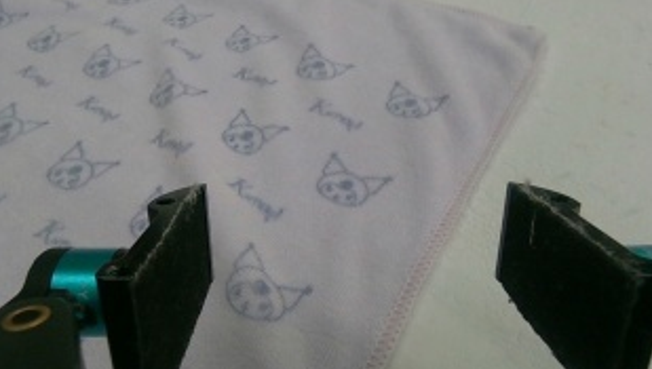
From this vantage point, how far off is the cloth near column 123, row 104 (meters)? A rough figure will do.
Around 0.23 meters
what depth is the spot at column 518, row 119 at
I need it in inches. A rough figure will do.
Around 8 inches
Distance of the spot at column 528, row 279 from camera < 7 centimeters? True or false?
False
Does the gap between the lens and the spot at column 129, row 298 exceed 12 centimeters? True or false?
False
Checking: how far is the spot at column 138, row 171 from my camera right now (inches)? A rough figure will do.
Around 8 inches
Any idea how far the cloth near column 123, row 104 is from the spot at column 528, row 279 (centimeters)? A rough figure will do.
Around 21 centimeters
